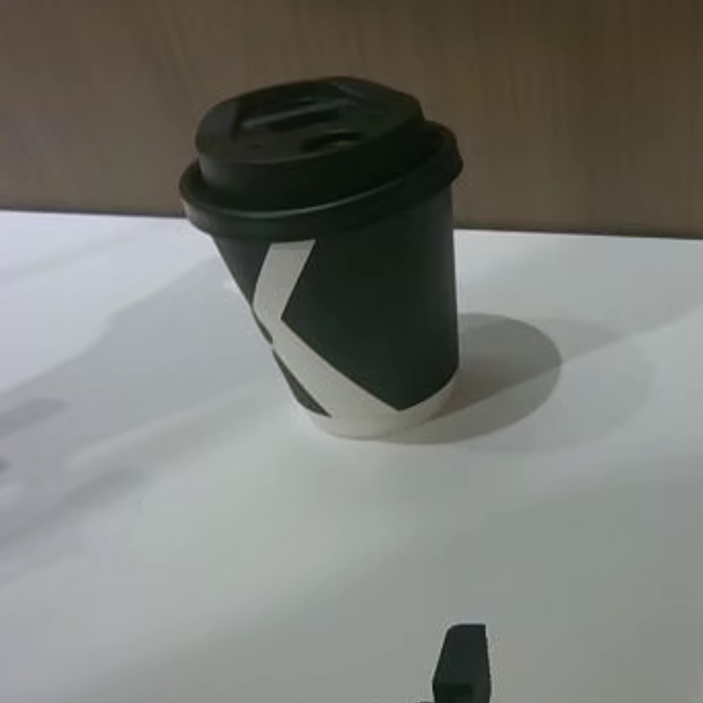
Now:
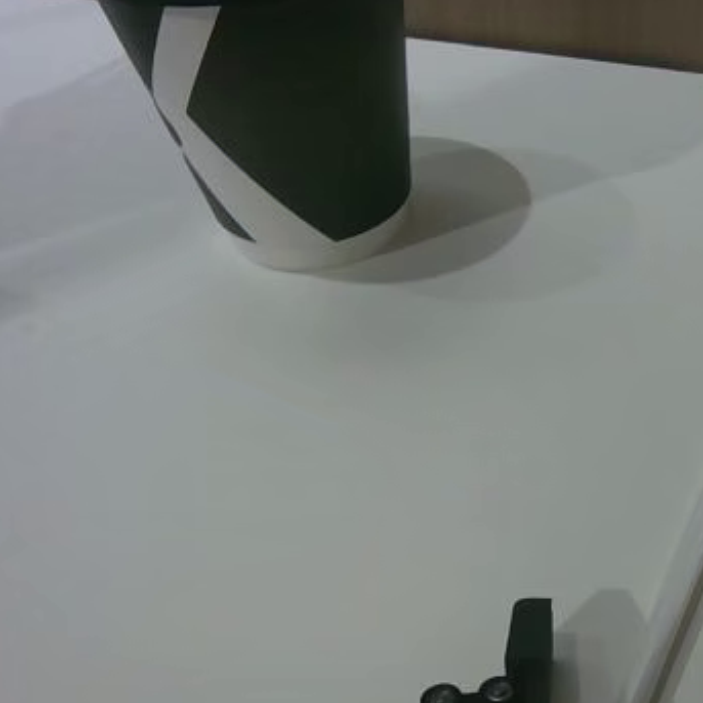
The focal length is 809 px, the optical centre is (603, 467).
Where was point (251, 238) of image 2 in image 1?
[327, 414]
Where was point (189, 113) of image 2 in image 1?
[283, 319]
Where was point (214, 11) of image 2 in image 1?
[310, 243]
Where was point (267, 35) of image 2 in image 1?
[349, 257]
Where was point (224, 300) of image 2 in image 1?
[305, 467]
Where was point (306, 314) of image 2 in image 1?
[376, 474]
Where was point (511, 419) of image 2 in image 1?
[562, 553]
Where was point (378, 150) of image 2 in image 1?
[434, 334]
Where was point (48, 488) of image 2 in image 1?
[168, 640]
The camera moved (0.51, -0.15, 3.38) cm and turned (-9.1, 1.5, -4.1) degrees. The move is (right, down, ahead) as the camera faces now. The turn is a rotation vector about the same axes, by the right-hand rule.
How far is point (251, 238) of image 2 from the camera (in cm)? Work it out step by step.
In image 1: (327, 414)
Lens distortion: small
Without the rotation = (327, 414) rotated by (9.1, -1.5, 4.1) degrees = (305, 260)
Parallax in x = 305 - 251 = 54 px
Pixels from centre = 305 - 603 = -298 px
Depth = (focal length * move right - pixels from centre * move ahead) / parallax = (809 * 0.51 - (-298) * 3.38) / 54 = (412.59 - (-1007.24)) / 54 = 1419.83 / 54 = 26.3 cm
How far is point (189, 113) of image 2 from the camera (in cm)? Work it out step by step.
In image 1: (283, 319)
Lens distortion: small
Without the rotation = (283, 319) rotated by (9.1, -1.5, 4.1) degrees = (260, 154)
Parallax in x = 260 - 189 = 71 px
Pixels from centre = 260 - 603 = -343 px
Depth = (focal length * move right - pixels from centre * move ahead) / parallax = (809 * 0.51 - (-343) * 3.38) / 71 = (412.59 - (-1159.34)) / 71 = 1571.93 / 71 = 22.1 cm
